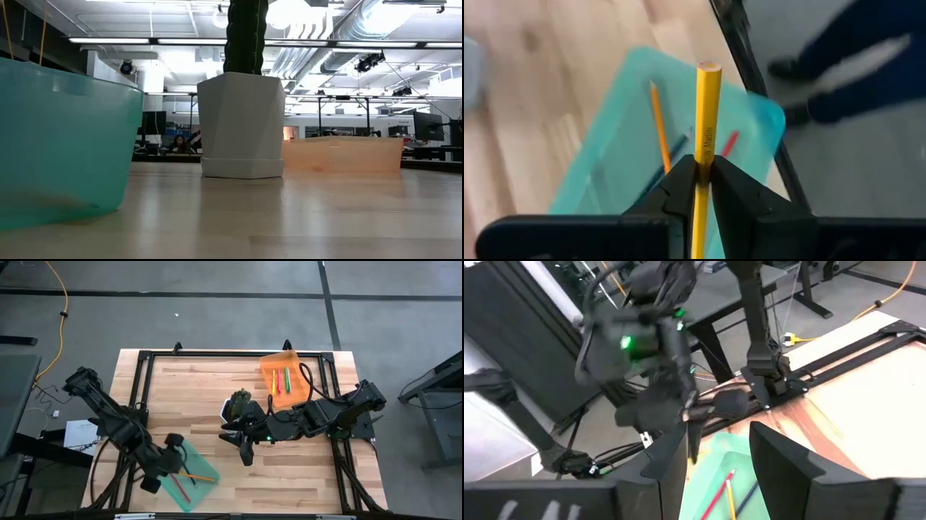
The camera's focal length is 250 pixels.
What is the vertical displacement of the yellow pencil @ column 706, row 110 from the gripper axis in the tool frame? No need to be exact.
Up 29 millimeters.
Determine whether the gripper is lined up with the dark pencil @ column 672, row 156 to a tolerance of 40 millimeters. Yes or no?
No.
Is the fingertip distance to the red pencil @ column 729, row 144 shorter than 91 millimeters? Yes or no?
No.
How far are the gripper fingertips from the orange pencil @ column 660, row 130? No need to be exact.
Around 206 millimeters.
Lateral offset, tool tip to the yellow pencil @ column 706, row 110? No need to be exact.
Left 2 millimeters.
